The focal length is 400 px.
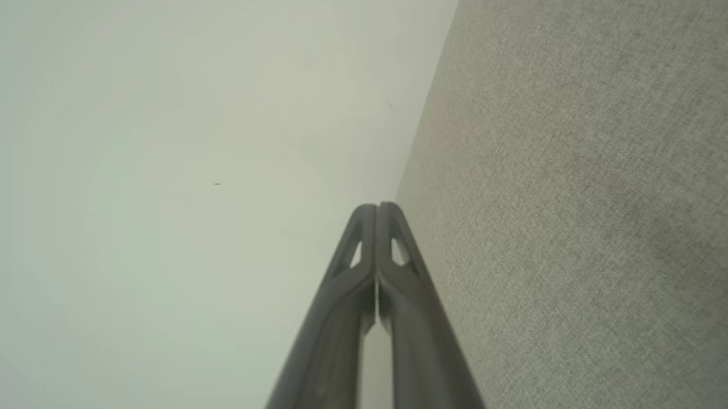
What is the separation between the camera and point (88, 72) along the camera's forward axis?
1.507 feet

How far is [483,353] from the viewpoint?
0.25 m

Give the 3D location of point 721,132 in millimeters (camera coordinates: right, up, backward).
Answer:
(124, 25, -127)

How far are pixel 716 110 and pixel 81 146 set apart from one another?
0.59 m

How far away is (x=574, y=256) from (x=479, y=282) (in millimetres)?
87

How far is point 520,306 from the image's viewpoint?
221mm

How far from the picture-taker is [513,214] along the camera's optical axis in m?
0.24

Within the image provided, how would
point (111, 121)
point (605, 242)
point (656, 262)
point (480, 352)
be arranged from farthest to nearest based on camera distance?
1. point (111, 121)
2. point (480, 352)
3. point (605, 242)
4. point (656, 262)

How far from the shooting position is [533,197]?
0.731ft

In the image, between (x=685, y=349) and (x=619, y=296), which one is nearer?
(x=685, y=349)

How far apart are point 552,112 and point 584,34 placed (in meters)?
0.04

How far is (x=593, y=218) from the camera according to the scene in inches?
7.02

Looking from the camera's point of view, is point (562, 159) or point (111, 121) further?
point (111, 121)

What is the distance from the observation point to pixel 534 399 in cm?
19.8

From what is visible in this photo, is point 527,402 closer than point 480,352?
Yes

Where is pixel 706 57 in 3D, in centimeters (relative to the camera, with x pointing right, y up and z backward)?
(12.6, 5.5, -13.6)

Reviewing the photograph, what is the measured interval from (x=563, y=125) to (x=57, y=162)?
565mm

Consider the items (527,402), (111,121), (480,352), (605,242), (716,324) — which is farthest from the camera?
(111,121)

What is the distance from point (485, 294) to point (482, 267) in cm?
1.8

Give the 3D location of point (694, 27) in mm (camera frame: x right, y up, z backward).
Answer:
(127, 69, -142)

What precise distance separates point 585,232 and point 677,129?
0.193ft

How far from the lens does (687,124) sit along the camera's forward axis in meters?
0.14

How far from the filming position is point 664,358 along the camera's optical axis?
0.14 metres
